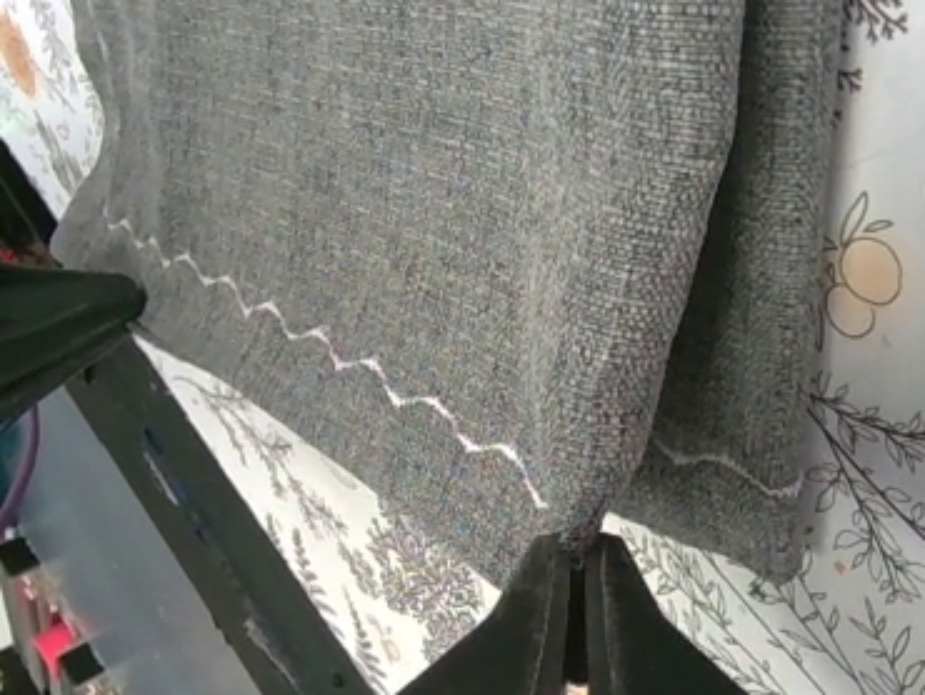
Identify whether the grey cloth at 431,181 is left or right of the gripper in the image. left
In the direction the gripper is pointing, how far off is the grey cloth at 431,181 (centimetres)? Digits only. 7.6
